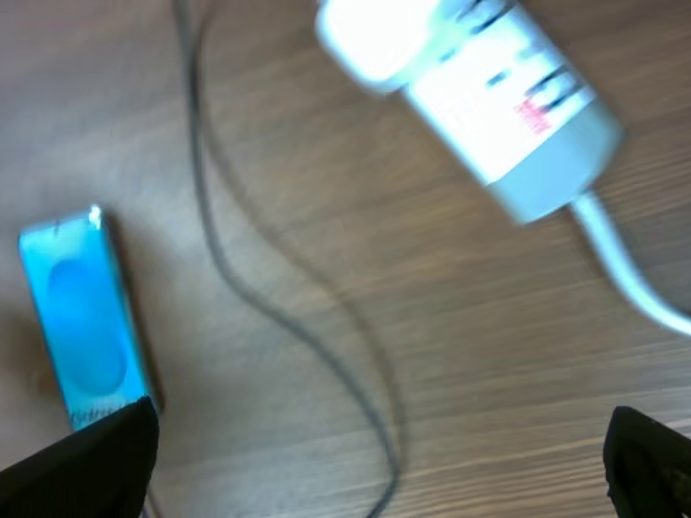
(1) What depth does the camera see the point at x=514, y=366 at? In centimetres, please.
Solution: 27.0 centimetres
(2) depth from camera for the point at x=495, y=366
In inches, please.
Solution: 10.7 inches
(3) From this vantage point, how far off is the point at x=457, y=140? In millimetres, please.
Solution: 244 millimetres
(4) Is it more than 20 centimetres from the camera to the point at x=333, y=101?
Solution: yes
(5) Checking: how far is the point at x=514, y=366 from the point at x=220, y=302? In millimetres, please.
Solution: 187 millimetres
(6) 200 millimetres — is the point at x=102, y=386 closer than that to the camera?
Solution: no
